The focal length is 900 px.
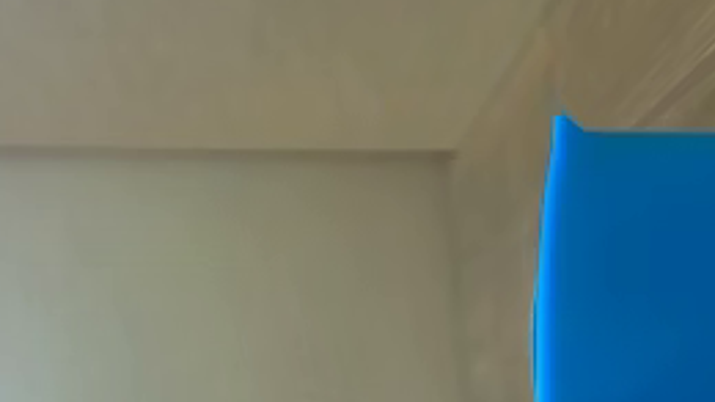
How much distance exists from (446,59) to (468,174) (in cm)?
26.5

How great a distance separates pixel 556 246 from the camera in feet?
0.34

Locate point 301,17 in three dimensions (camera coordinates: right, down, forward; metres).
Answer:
(-0.044, -0.157, 0.810)

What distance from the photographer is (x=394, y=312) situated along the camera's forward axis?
121.3 cm

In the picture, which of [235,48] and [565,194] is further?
[235,48]

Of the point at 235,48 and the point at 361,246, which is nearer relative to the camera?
the point at 235,48

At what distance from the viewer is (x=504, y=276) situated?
987 mm

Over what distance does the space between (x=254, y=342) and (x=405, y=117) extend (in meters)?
0.35

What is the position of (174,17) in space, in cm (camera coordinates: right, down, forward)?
(-14.6, -15.2, 80.8)

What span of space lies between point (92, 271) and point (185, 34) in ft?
1.36

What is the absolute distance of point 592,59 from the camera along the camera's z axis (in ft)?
2.26

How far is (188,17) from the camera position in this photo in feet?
2.65

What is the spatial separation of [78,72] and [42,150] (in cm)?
26.3

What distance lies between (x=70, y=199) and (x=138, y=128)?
0.489 ft

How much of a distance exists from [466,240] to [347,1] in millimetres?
473

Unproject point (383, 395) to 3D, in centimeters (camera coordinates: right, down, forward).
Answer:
(3.7, 25.8, 119.5)

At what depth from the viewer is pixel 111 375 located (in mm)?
1142

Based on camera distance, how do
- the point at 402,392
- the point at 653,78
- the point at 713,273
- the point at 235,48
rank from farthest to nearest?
1. the point at 402,392
2. the point at 235,48
3. the point at 653,78
4. the point at 713,273

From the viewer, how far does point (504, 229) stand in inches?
38.67

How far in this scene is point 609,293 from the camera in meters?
0.10

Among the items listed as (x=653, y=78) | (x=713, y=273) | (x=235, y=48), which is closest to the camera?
(x=713, y=273)

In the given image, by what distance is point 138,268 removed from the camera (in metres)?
1.16

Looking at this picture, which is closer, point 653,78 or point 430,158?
point 653,78
